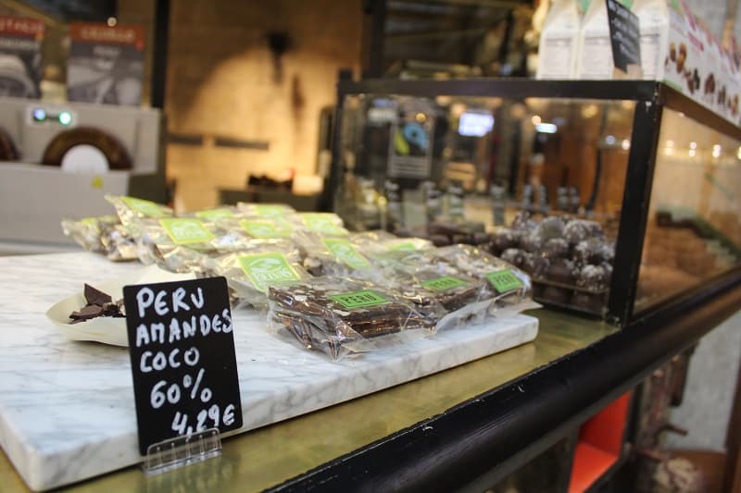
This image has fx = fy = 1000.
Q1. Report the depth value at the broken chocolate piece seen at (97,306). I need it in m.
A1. 0.677 m

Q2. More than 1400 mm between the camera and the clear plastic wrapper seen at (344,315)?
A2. no

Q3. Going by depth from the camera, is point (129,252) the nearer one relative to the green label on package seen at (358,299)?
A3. no

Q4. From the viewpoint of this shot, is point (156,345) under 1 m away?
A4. yes

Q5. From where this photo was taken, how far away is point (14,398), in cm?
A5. 58.8 cm

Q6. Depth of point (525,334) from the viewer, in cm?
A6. 84.5 cm

